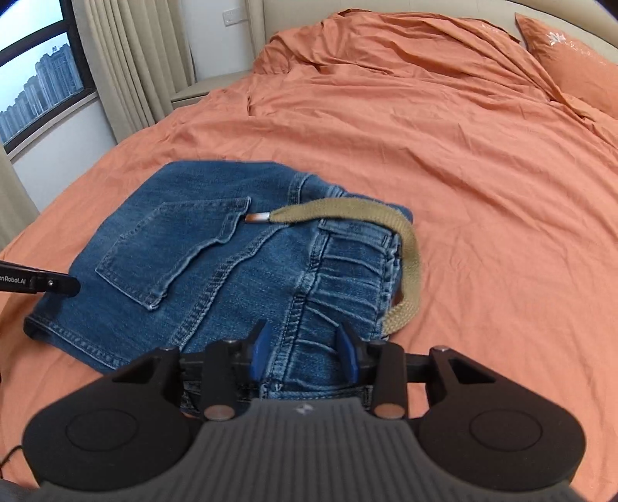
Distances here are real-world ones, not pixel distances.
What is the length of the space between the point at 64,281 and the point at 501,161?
49.7cm

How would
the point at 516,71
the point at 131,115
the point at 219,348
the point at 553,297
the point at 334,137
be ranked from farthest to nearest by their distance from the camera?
the point at 131,115
the point at 516,71
the point at 334,137
the point at 553,297
the point at 219,348

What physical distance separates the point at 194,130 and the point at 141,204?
21.1cm

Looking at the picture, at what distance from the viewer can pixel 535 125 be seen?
385 mm

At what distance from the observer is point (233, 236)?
0.192 m

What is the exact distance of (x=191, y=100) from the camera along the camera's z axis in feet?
3.486

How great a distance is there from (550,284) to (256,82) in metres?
0.769

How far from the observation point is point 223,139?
14.80 inches

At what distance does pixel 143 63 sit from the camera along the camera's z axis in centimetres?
89.6

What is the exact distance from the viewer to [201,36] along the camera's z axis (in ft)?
3.707

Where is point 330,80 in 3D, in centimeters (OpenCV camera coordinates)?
(4.2, -39.4, 54.0)

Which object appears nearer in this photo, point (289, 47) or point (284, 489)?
point (284, 489)

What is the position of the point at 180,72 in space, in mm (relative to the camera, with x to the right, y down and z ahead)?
(-685, -988, 1157)

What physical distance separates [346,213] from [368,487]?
0.163 metres

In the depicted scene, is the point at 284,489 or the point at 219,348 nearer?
the point at 284,489

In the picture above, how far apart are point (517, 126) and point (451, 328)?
0.456 meters

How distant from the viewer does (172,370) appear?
7.2 cm

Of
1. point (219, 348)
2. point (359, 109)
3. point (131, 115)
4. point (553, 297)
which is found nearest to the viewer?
point (219, 348)

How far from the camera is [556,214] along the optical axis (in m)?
0.230

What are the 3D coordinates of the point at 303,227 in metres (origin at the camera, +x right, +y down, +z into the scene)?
(-0.005, -0.022, 0.187)

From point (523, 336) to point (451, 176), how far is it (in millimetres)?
189

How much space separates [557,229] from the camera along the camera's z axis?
219mm
